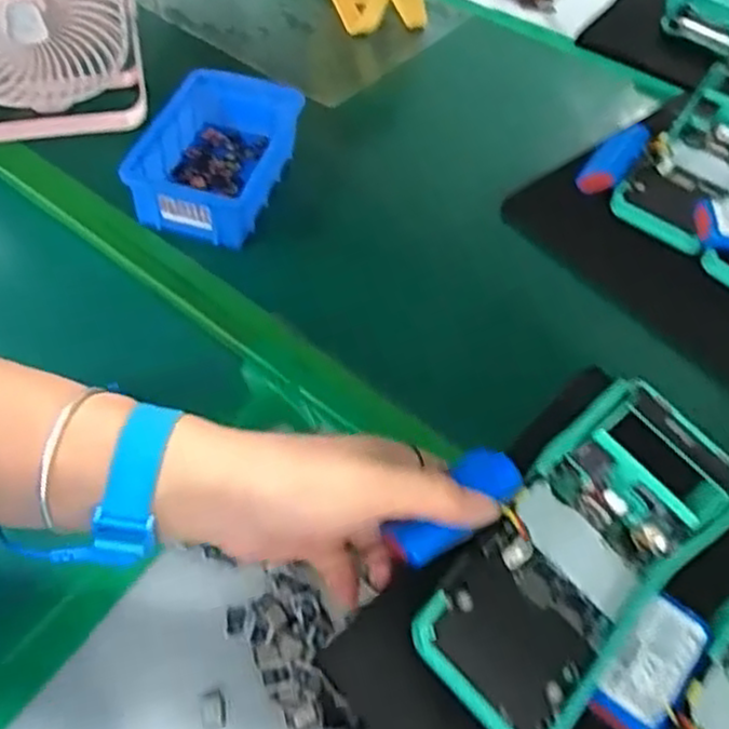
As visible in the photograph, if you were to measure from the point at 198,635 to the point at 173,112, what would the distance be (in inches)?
14.22

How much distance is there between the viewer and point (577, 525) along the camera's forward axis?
412 mm

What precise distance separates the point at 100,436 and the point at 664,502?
0.27 m

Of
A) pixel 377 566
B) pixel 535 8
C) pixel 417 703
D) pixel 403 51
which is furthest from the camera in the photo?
pixel 535 8

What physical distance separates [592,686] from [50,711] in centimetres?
25.6

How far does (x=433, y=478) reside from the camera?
0.34 meters

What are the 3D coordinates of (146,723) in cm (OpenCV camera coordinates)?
(-10.7, 17.3, 38.5)

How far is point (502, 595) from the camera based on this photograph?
1.231 feet

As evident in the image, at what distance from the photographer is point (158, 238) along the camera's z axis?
0.55 meters

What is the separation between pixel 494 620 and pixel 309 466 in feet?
0.38

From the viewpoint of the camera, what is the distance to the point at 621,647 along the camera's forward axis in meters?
0.38

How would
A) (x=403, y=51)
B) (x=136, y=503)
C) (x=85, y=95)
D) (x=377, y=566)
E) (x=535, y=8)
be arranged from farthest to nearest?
(x=535, y=8)
(x=403, y=51)
(x=85, y=95)
(x=377, y=566)
(x=136, y=503)

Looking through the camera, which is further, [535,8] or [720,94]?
[535,8]

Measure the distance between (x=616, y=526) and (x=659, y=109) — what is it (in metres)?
0.41

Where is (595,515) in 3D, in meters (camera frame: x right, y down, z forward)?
(0.118, 0.077, 0.419)

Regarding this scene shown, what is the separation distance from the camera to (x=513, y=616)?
1.224 ft

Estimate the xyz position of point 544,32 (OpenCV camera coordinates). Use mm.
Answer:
(182, -336, 763)

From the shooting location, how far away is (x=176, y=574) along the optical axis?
1.396 feet

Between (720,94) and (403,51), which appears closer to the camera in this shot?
(720,94)

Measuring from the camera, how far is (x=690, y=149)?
0.64 meters

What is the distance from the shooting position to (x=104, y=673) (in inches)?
15.56

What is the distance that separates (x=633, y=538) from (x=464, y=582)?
101 millimetres

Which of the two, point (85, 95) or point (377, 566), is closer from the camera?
point (377, 566)
